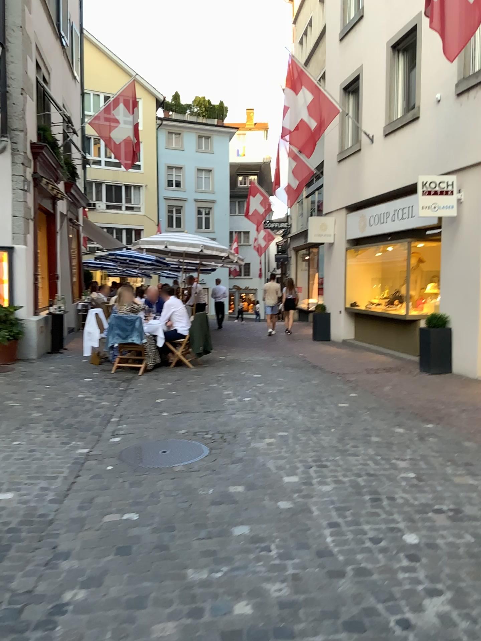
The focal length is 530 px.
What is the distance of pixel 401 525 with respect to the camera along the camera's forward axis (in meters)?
3.00

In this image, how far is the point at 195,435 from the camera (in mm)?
4660

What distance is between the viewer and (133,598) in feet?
7.59

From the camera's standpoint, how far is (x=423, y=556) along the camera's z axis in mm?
2664

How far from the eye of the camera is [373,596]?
91.3 inches

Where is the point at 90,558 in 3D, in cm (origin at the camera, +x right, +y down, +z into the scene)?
(-74, 122, 265)

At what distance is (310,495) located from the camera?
3.40 meters

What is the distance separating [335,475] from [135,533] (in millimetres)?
1522

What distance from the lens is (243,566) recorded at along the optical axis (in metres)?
2.56

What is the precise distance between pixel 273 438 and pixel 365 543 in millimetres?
1853

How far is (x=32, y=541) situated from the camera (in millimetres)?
2824

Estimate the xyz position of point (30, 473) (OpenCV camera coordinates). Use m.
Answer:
(-1.48, 1.13, 3.75)

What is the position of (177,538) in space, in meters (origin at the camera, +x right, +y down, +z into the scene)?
(-0.33, 1.20, 2.84)

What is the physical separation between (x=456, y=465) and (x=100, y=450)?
2.78 meters

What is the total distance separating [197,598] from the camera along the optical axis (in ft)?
7.58
